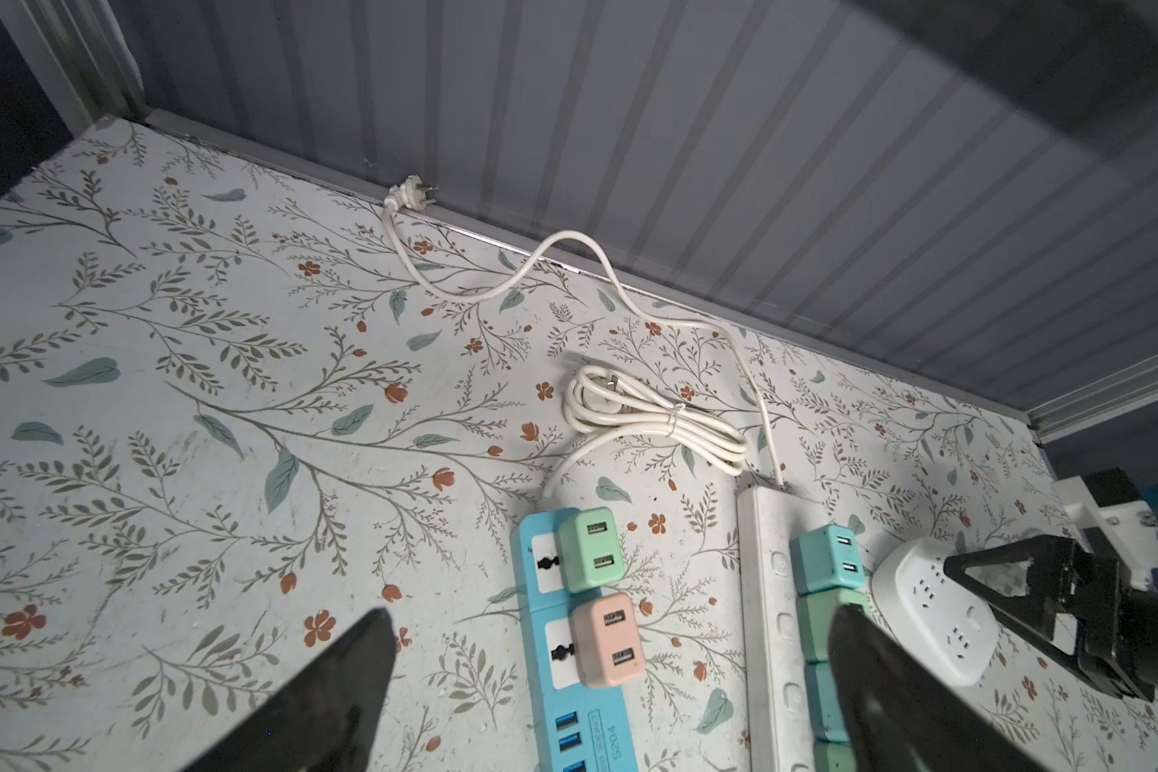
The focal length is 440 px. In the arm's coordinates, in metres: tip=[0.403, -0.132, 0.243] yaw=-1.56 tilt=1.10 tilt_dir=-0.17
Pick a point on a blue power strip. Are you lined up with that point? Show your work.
Blue power strip: pixel (581, 716)
Going straight down, the gripper lands at: (479, 684)
Offset right in the image ≈ 0.058 m
Offset up in the image ≈ -0.016 m
Image right, in the arm's axes = (cos(yaw), sin(yaw)) = (cos(-1.56), sin(-1.56)) = (0.011, -1.000)
Image up, in the arm's axes = (-sin(yaw), cos(yaw)) = (1.000, 0.011)
Move = offset right · image right + offset up · image up = 0.058 · (0.011, -1.000) + (-0.016) · (1.000, 0.011) = (-0.015, -0.058) m
New position = tip + move = (0.403, -0.132) + (-0.015, -0.058) = (0.388, -0.190) m
Length of the move = √((-0.015)² + (-0.058)²) = 0.060 m
Lined up (within 0.02 m)? 0.060 ≥ 0.02, so no
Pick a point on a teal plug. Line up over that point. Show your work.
Teal plug: pixel (591, 553)
Going straight down, the gripper lands at: (479, 684)
Offset right in the image ≈ 0.046 m
Offset up in the image ≈ 0.058 m
Image right, in the arm's axes = (cos(yaw), sin(yaw)) = (cos(-1.56), sin(-1.56)) = (0.011, -1.000)
Image up, in the arm's axes = (-sin(yaw), cos(yaw)) = (1.000, 0.011)
Move = offset right · image right + offset up · image up = 0.046 · (0.011, -1.000) + 0.058 · (1.000, 0.011) = (0.059, -0.045) m
New position = tip + move = (0.403, -0.132) + (0.059, -0.045) = (0.462, -0.177) m
Length of the move = √(0.059² + (-0.045)²) = 0.074 m
Lined up already (within 0.02 m)? 0.074 ≥ 0.02, so no
